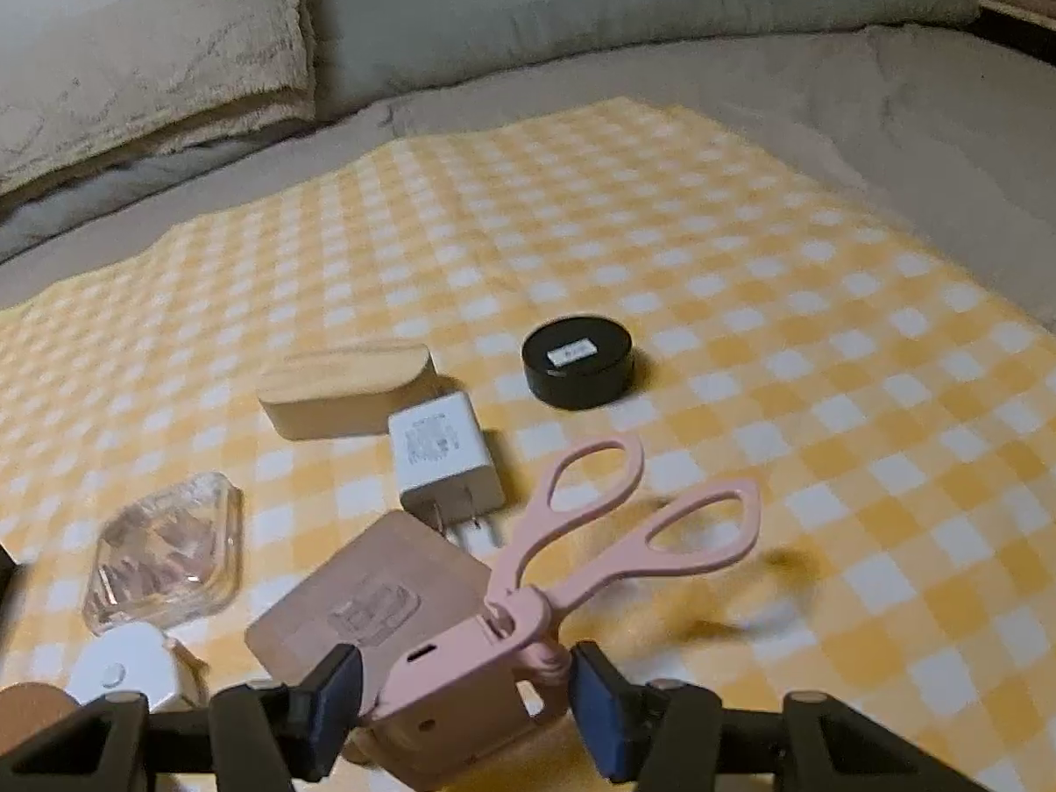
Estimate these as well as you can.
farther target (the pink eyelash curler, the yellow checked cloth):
The yellow checked cloth.
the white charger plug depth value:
23.1 centimetres.
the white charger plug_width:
3.5 centimetres.
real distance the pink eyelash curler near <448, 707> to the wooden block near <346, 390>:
18.2 centimetres.
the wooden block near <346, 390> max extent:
8.4 centimetres.
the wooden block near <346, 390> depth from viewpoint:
28.0 centimetres.
